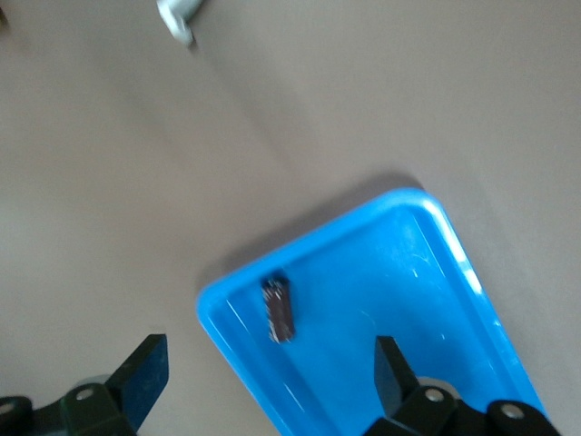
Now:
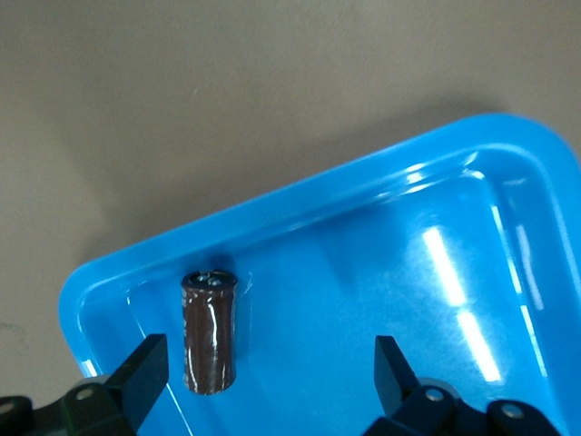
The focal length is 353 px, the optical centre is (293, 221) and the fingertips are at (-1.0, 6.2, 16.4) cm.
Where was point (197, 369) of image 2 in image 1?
[276, 329]
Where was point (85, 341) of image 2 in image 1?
[214, 327]
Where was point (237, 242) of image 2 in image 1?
[285, 263]
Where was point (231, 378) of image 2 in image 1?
[294, 332]
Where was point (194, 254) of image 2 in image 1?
[263, 273]
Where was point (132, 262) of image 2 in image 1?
[231, 282]
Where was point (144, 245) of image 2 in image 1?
[236, 272]
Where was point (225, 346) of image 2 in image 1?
[288, 316]
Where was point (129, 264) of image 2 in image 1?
[229, 283]
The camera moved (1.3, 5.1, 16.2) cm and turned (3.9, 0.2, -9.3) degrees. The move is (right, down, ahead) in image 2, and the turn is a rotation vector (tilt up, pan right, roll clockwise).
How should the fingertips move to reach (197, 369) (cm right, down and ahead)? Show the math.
Match in image 1: (276, 329)
Lens distortion: small
Corrected for the turn = (276, 329) rotated by (-3.9, -0.2, 9.3) degrees = (255, 351)
Parallax in x = 255 − 197 = 58 px
Pixels from centre = 255 − 293 = -38 px
Depth = (focal length × move right − pixels from centre × move ahead) / parallax = (353 × 1.3 − (-38) × 16.2) / 58 = (458.9 − (-615.6)) / 58 = 1074.5 / 58 = 18.5 cm
Right of the camera = (x − centre x) × depth / focal length = (197 − 293) × 18.5 / 353 = -5.0 cm
Down from the camera = (y − centre y) × depth / focal length = (369 − 221) × 18.5 / 353 = 7.8 cm
From the fingertips = (right, down, depth) − fingertips = (-5.0, 7.8, 18.5) − (-1.0, 6.2, 16.4) = (-4.0, 1.6, 2.1) cm
Is that point where the fingertips would close? no
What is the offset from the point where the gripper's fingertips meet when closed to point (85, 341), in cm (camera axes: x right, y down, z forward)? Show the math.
Match in image 1: (214, 327)
Lens distortion: small
Corrected for the turn = (214, 327) rotated by (-3.9, -0.2, 9.3) degrees = (193, 339)
Parallax in x = 193 − 85 = 108 px
Pixels from centre = 193 − 293 = -100 px
Depth = (focal length × move right − pixels from centre × move ahead) / parallax = (353 × 1.3 − (-100) × 16.2) / 108 = (458.9 − (-1620)) / 108 = 2078.9 / 108 = 19.2 cm
Right of the camera = (x − centre x) × depth / focal length = (85 − 293) × 19.2 / 353 = -11.3 cm
Down from the camera = (y − centre y) × depth / focal length = (341 − 221) × 19.2 / 353 = 6.5 cm
From the fingertips = (right, down, depth) − fingertips = (-11.3, 6.5, 19.2) − (-1.0, 6.2, 16.4) = (-10.3, 0.3, 2.8) cm
Is that point where the fingertips would close? no
